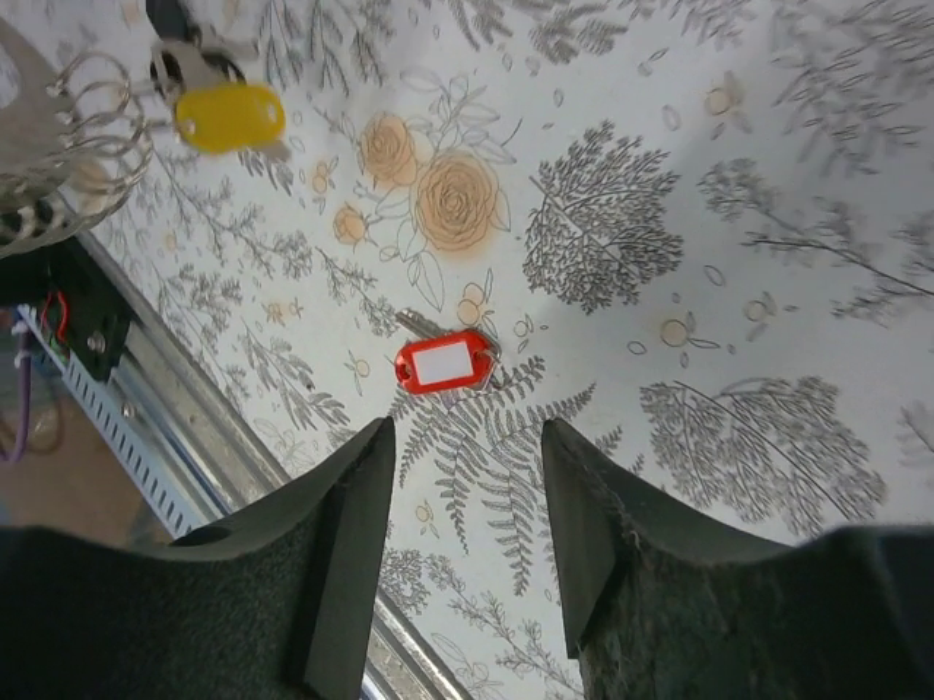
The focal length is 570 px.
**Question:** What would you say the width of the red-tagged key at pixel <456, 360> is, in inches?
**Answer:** 0.8 inches

